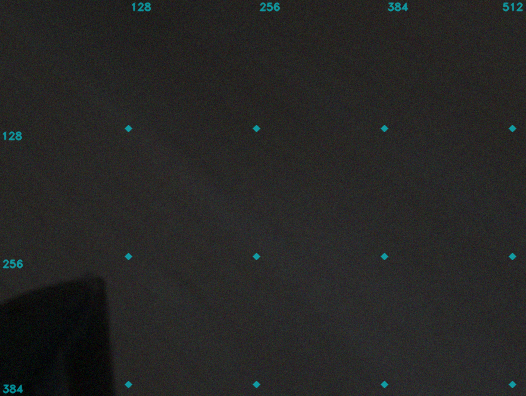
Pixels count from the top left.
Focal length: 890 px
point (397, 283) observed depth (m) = 0.152
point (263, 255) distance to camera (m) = 0.160
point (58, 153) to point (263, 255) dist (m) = 0.050
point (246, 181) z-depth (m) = 0.171
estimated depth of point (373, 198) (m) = 0.163
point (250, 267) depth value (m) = 0.159
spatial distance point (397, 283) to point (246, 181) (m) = 0.037
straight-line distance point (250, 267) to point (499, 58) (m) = 0.067
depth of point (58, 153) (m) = 0.183
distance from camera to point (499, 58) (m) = 0.178
